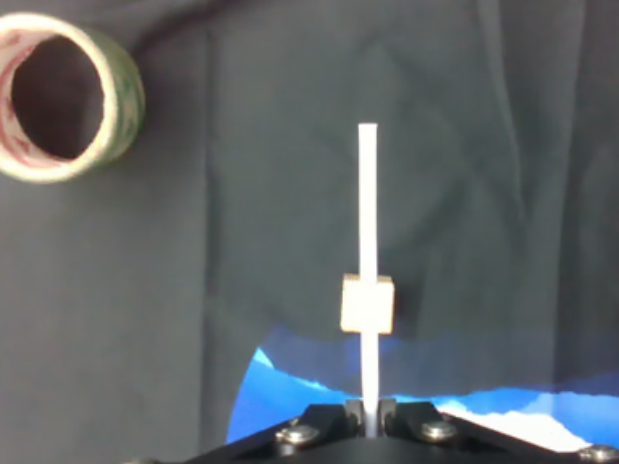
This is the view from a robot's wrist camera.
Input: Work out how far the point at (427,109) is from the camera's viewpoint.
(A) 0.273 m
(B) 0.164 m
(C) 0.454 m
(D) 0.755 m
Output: C
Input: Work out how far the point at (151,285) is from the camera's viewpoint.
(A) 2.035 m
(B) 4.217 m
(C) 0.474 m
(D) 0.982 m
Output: C
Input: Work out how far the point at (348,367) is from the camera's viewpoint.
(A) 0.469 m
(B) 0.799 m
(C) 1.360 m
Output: A
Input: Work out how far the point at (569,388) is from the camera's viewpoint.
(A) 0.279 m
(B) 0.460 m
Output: B
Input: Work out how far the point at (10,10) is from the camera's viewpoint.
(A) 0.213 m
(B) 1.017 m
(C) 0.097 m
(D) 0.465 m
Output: D
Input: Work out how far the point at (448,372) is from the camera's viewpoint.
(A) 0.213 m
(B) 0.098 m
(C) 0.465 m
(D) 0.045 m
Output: C
